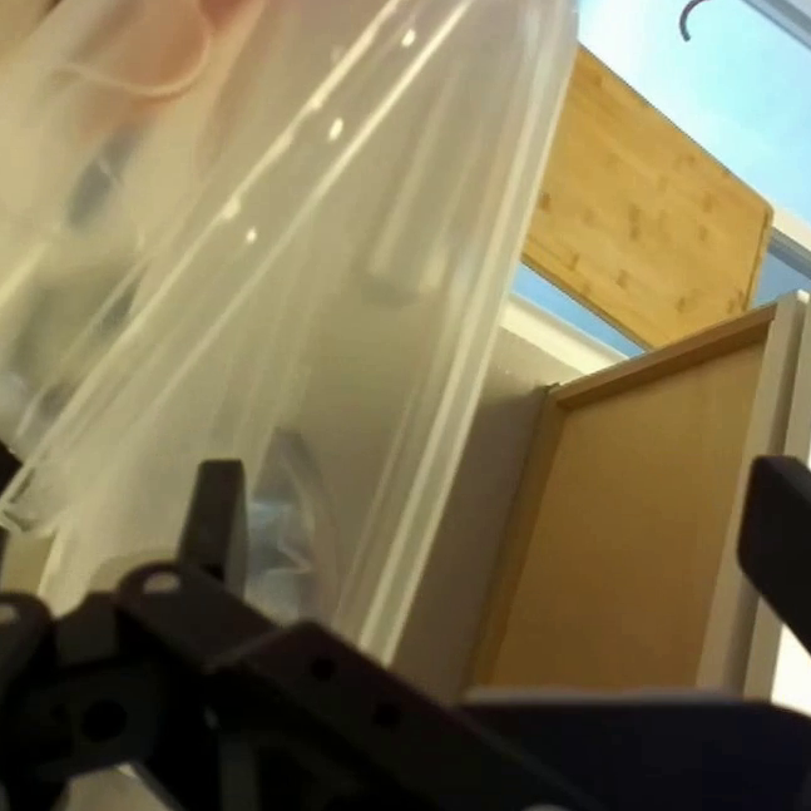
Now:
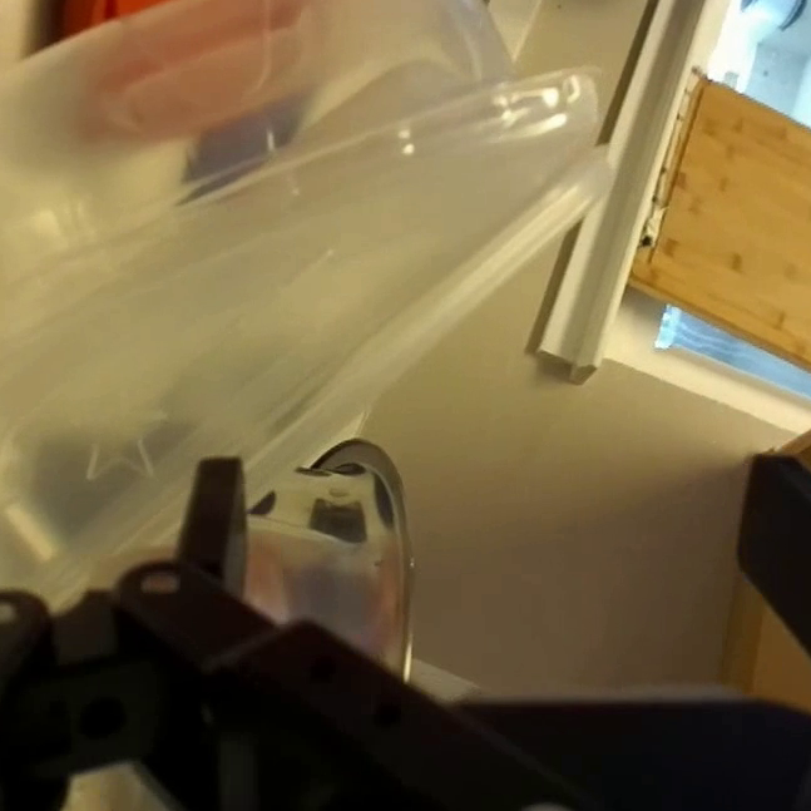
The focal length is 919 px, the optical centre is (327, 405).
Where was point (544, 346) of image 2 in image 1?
[373, 269]
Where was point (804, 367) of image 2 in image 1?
[586, 306]
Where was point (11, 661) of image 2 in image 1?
on the gripper
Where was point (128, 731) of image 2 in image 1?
on the gripper
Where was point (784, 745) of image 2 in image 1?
on the gripper
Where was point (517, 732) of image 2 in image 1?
on the gripper
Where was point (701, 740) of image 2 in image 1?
on the gripper
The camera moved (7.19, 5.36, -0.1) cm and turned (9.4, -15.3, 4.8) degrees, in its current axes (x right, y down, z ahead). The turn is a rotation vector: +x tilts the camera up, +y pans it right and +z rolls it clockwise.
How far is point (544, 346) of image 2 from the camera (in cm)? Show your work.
Match in image 1: (373, 269)
Lens distortion: small
With the camera's turn undone = (373, 269) rotated by (-9.4, 15.3, -4.8) degrees = (621, 404)
Parallax in x = 621 - 544 = 77 px
Pixels from centre = 621 - 327 = 294 px
Depth = (focal length * move right - pixels from centre * move ahead) / parallax = (919 * 7.19 - 294 * (-0.1)) / 77 = (6607.61 - (-29.4)) / 77 = 6637.01 / 77 = 86.2 cm
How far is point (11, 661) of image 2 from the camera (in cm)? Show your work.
Match in image 1: it moves with the camera, so can't triangulate
Estimated depth ~ 10.1 cm
